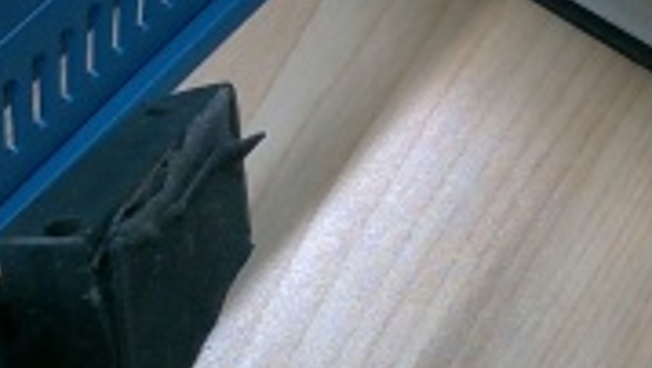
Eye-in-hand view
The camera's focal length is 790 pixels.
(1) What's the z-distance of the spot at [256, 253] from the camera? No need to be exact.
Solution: Maybe 15 centimetres.
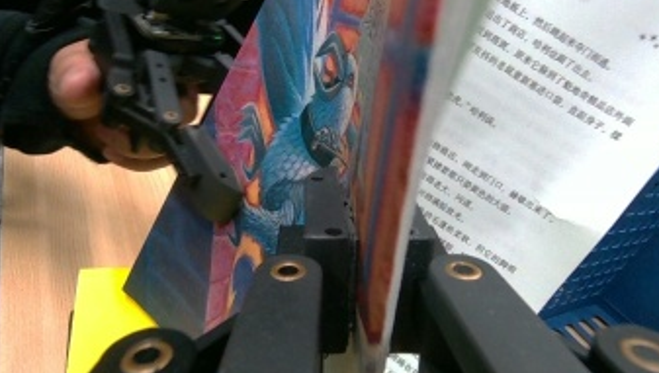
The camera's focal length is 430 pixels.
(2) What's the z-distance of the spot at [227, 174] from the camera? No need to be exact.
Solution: Maybe 18 centimetres.
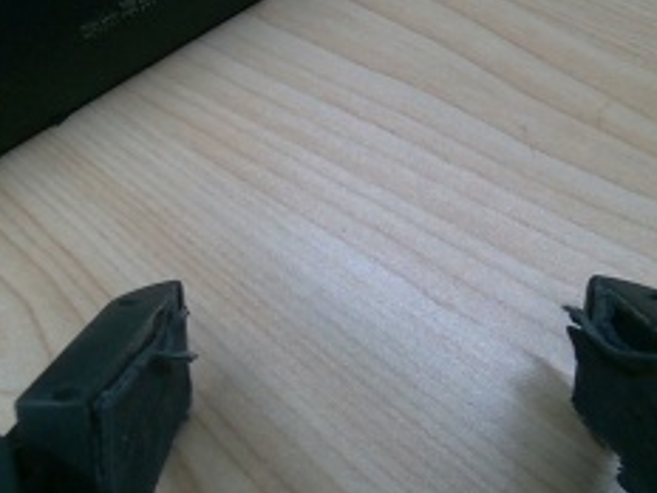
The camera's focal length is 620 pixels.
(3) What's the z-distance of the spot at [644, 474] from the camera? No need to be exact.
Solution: Maybe 7 centimetres.
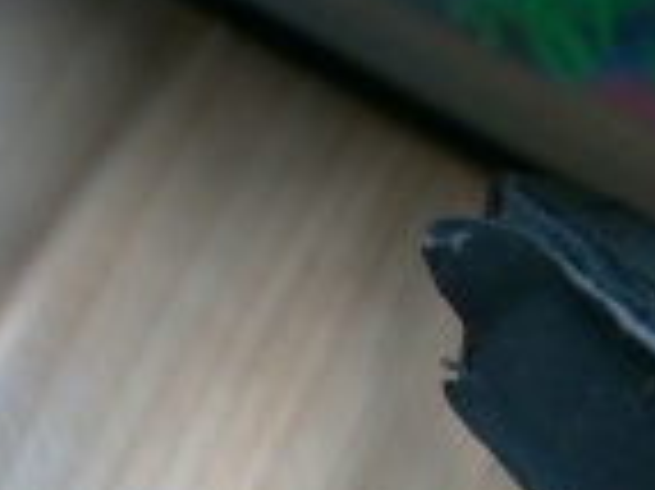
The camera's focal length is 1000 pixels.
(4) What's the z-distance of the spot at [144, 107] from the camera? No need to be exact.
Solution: Maybe 14 centimetres.
